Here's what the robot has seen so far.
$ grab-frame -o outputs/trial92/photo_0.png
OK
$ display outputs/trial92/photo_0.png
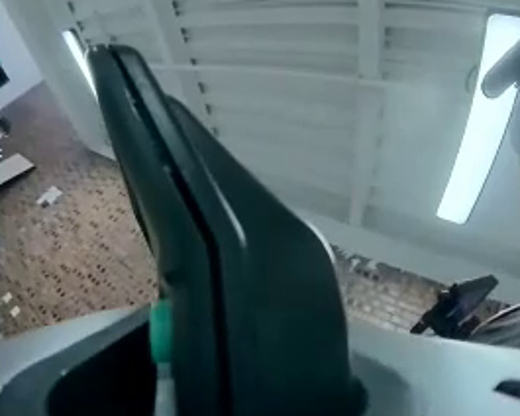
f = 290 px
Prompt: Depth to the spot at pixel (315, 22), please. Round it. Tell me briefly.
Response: 5 ft from the camera.

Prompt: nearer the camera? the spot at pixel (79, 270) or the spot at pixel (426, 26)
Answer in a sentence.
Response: Pretty sure it's the spot at pixel (426, 26).

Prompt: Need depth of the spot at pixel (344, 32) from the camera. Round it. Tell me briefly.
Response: 5 ft.

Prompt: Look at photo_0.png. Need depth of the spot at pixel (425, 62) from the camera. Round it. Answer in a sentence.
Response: The spot at pixel (425, 62) sits about 5 ft away.

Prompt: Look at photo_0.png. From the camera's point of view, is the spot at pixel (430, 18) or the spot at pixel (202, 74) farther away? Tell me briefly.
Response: Looks like the spot at pixel (202, 74).

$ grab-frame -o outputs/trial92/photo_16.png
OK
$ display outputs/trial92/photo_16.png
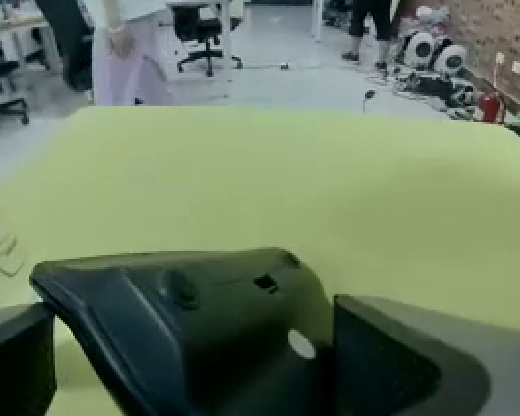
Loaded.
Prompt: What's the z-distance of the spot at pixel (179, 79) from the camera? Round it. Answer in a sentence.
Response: The camera is 8 ft from the spot at pixel (179, 79).

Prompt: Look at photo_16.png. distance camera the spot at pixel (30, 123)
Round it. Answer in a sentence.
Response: I'd say 6 ft.

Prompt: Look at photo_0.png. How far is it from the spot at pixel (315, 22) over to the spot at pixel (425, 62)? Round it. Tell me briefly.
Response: 2 ft or so.

